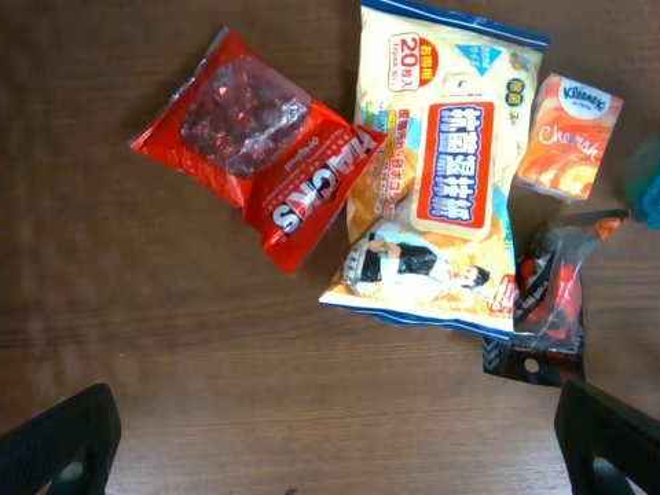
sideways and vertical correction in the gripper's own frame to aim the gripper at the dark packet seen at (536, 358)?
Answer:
14.1 cm right; 13.9 cm down.
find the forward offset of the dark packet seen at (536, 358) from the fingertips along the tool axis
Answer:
18.1 cm.
